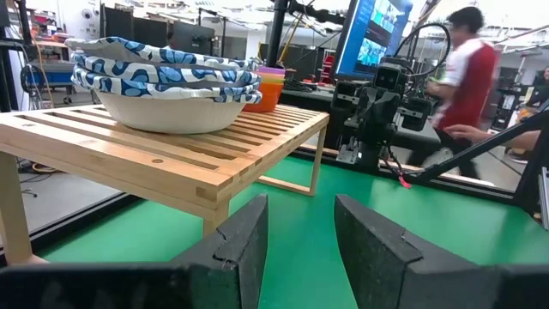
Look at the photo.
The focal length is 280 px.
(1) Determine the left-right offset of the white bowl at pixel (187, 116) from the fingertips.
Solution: Probably 8.5cm to the left.
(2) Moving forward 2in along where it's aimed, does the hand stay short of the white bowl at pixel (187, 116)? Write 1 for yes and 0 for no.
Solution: 1
